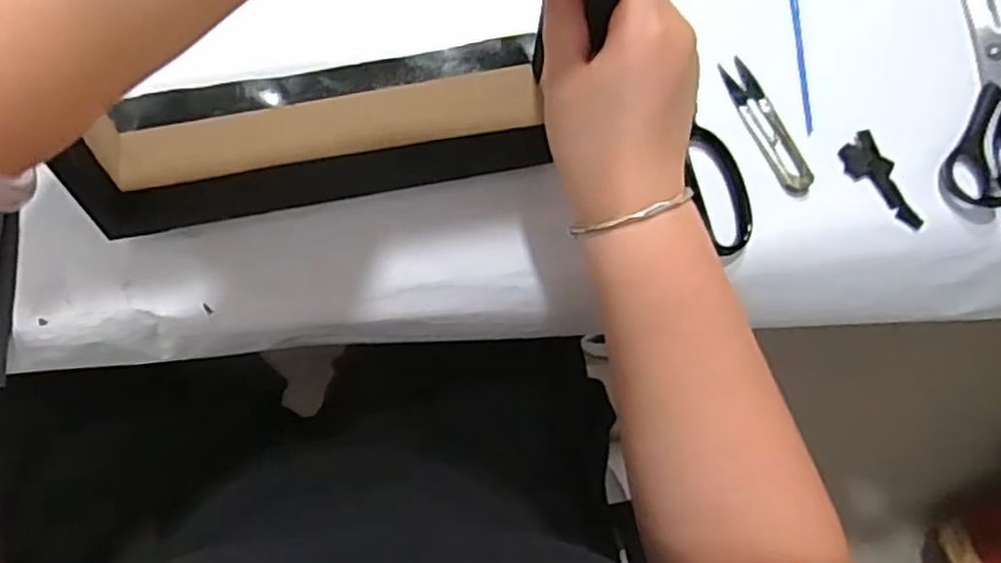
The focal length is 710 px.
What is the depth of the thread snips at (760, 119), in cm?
46.8
